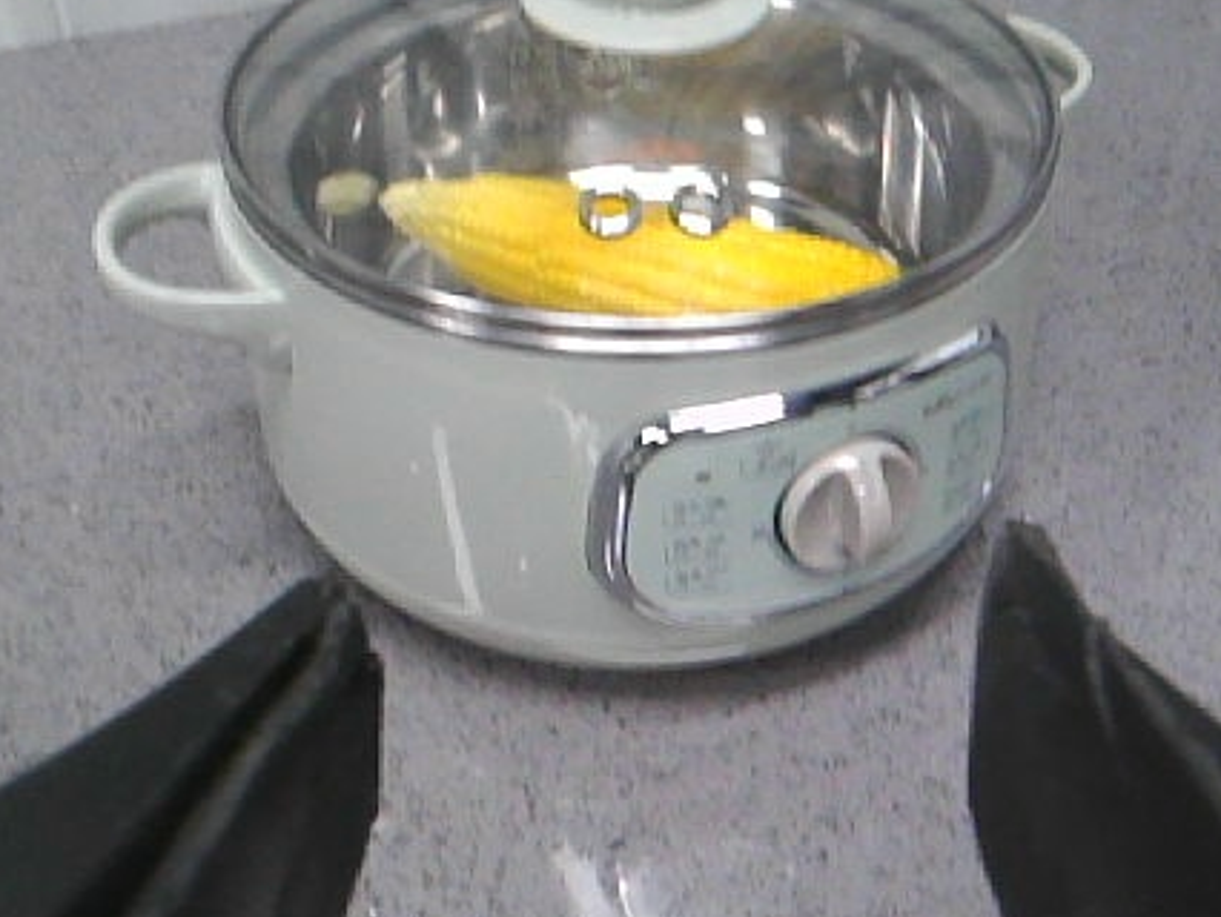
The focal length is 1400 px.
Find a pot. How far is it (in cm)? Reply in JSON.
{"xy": [580, 477], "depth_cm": 33.6}
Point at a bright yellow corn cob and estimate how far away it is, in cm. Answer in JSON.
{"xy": [511, 233], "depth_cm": 43.6}
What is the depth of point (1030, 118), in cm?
39.8
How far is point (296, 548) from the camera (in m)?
0.449
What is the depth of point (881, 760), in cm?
39.1
